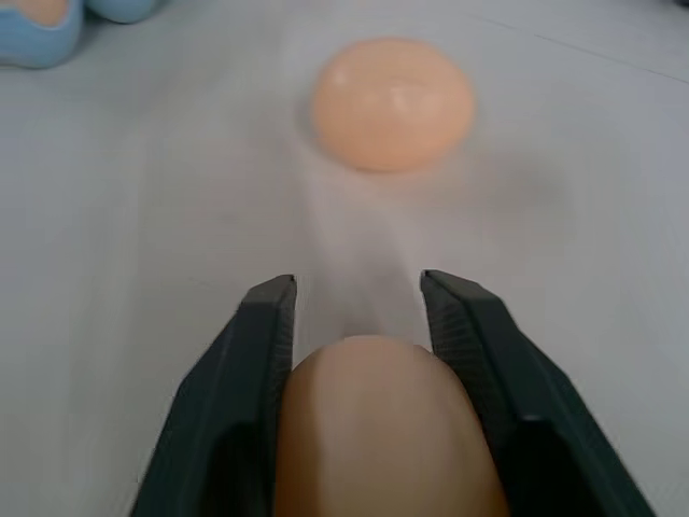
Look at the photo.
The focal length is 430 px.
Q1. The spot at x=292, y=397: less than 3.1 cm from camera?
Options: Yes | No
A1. No

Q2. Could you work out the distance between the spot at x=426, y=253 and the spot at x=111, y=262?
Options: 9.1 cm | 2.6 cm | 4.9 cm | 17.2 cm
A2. 9.1 cm

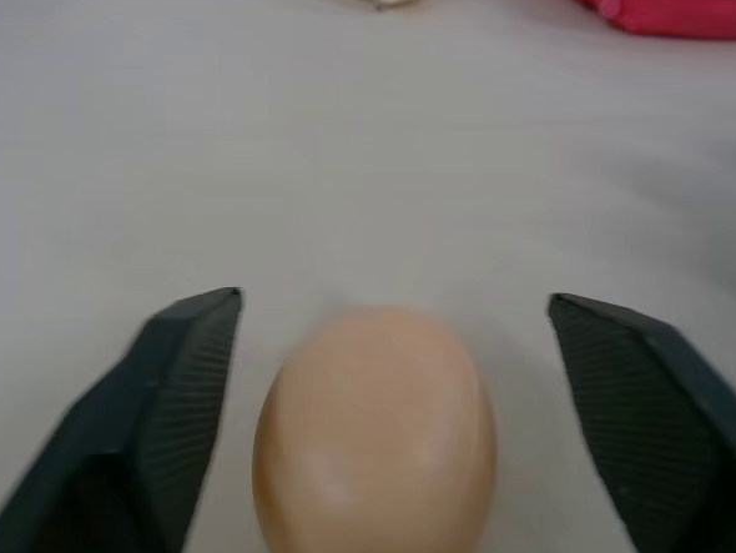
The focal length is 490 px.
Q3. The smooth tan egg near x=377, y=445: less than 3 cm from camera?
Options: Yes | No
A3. No

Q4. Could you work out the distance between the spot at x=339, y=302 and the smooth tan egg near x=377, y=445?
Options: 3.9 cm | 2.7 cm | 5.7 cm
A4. 5.7 cm

